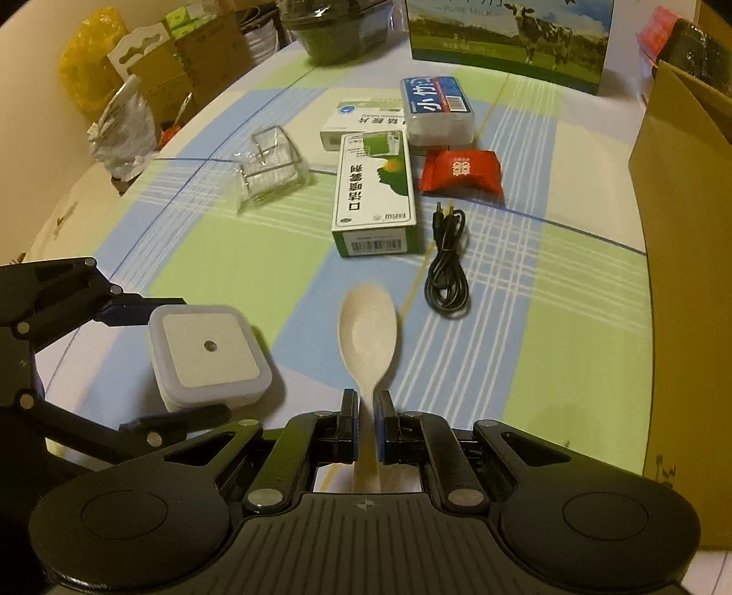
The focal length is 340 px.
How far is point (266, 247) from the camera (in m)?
0.261
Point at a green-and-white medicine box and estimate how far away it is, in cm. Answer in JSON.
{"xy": [374, 213], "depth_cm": 22.0}
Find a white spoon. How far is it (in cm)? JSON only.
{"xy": [372, 335], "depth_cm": 17.9}
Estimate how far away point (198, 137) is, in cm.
38.2
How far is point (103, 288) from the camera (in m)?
0.148
